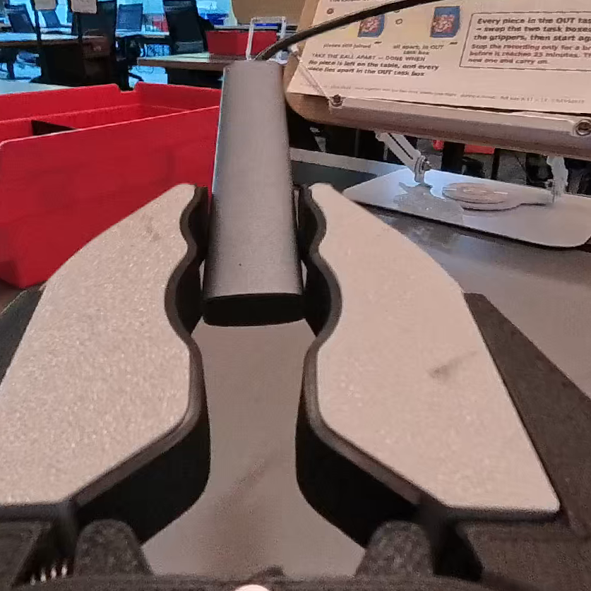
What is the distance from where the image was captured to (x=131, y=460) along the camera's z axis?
0.069 meters

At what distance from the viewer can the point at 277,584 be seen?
0.186 ft

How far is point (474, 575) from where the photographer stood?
6.5 cm

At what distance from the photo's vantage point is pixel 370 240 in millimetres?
108
